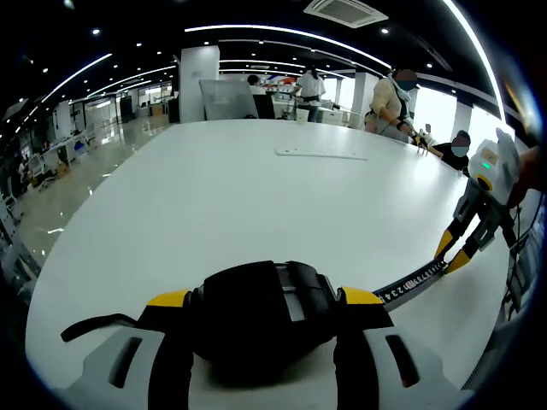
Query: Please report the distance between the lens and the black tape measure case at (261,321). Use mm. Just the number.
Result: 62
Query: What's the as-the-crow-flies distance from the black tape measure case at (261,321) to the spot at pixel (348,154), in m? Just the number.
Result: 0.588
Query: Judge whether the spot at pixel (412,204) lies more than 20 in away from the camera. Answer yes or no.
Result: No.
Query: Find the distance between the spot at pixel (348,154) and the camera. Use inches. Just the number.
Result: 21.1
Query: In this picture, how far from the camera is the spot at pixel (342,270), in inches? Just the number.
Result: 7.1
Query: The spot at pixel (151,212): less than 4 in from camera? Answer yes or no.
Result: No.
